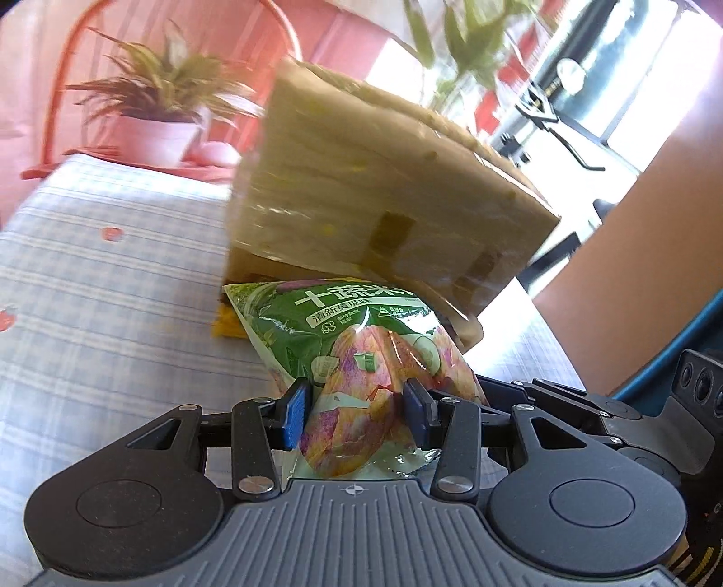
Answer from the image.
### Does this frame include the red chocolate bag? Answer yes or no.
No.

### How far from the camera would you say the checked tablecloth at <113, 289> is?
25.6 centimeters.

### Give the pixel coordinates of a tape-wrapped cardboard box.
<375, 199>

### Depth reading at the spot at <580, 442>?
7.0 centimeters.

